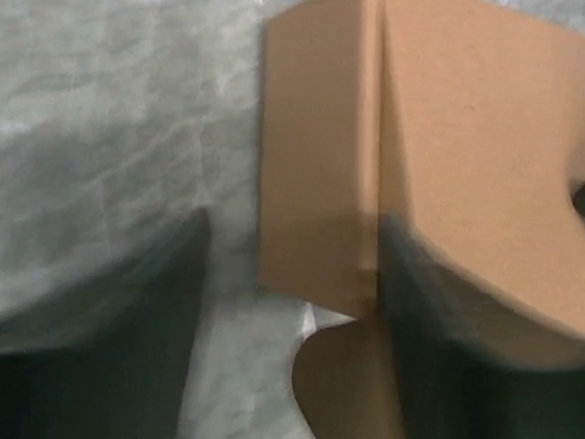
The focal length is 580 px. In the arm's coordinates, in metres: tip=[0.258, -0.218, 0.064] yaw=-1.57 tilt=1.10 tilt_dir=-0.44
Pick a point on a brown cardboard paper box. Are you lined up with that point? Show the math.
Brown cardboard paper box: at (431, 106)
Spot straight below the gripper: (197, 215)
Offset right in the picture: about 0.039 m
Offset up in the picture: about 0.033 m
Picture right, in the arm's axes = (cos(yaw), sin(yaw)) = (cos(-1.57), sin(-1.57)) = (0.001, -1.000)
Picture up, in the arm's axes = (-sin(yaw), cos(yaw)) = (1.000, 0.001)
Move = offset right * picture right + offset up * picture up = 0.039 * (0.001, -1.000) + 0.033 * (1.000, 0.001) = (0.033, -0.039) m
New position = tip + move = (0.258, -0.218) + (0.033, -0.039) = (0.291, -0.257) m
Length of the move = sqrt(0.033^2 + (-0.039)^2) = 0.051 m
Lined up (within 0.02 m)? 0.051 >= 0.02, so no
